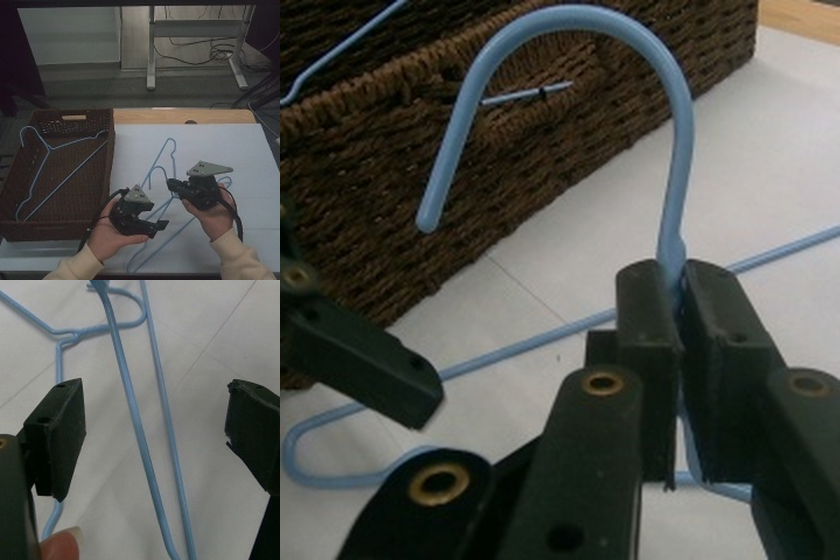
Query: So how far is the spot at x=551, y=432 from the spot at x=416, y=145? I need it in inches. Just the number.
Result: 7.7
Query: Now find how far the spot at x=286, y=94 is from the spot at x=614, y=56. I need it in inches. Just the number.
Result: 11.2
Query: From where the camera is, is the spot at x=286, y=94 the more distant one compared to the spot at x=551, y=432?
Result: Yes
